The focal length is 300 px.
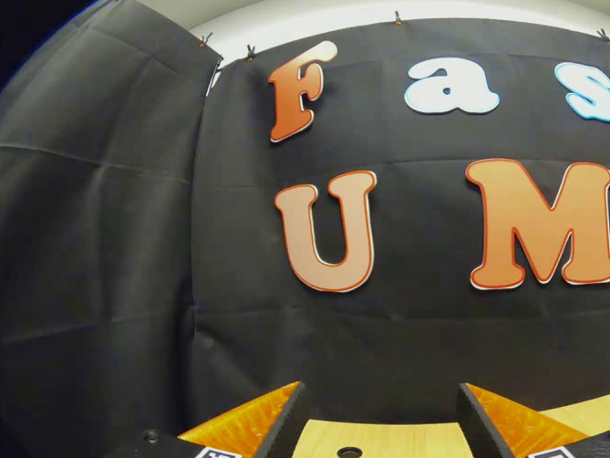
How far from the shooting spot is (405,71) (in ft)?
2.602

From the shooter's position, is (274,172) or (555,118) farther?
(274,172)

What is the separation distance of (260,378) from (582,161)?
4.080 ft

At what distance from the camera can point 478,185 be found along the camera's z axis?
23.99 inches

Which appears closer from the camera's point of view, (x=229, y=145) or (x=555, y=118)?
(x=555, y=118)

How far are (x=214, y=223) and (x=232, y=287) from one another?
25.6 cm

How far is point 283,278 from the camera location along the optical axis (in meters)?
0.865

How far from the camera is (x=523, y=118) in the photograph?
0.584 m

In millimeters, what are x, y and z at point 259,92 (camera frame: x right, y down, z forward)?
(-218, -624, 1064)

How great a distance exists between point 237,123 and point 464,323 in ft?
3.538

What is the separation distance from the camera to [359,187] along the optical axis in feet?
2.493

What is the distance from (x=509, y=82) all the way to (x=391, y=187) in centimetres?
53.8

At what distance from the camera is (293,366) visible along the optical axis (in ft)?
2.666

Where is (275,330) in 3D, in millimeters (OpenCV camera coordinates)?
(-102, 348, 851)

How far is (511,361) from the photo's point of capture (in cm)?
50.1

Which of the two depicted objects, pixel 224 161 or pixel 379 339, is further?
pixel 224 161

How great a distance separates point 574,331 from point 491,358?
25.3cm

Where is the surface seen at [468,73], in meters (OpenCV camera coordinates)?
(0.446, -0.570, 0.676)

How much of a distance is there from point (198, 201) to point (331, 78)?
0.672 meters

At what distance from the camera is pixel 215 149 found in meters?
1.062

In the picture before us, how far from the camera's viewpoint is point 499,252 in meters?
0.558
